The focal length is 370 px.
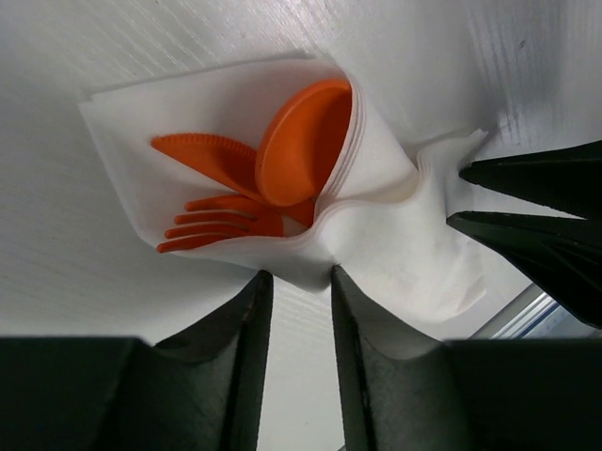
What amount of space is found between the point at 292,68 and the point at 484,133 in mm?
106

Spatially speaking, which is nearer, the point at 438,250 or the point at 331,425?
the point at 438,250

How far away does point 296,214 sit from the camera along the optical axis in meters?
0.139

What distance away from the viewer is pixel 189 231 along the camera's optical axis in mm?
123

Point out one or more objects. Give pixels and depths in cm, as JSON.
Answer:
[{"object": "paper napkin", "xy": [376, 235], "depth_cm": 16.0}]

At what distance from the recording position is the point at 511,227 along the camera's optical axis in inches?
5.84

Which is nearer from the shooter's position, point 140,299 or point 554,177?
point 140,299

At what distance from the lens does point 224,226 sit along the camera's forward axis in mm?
128

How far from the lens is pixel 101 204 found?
0.104 m

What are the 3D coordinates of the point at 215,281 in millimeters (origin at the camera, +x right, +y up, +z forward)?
(-35, -21, 146)

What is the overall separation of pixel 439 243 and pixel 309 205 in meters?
0.085

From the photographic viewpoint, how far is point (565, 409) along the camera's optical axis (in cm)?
3.0

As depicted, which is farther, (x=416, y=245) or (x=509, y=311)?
(x=509, y=311)

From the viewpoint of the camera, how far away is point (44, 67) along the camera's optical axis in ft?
0.262

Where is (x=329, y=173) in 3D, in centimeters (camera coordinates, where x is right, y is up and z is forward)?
(0.9, 2.0, 13.4)

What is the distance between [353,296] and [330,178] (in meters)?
0.047

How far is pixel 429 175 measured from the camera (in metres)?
0.163

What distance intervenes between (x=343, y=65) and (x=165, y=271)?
91mm
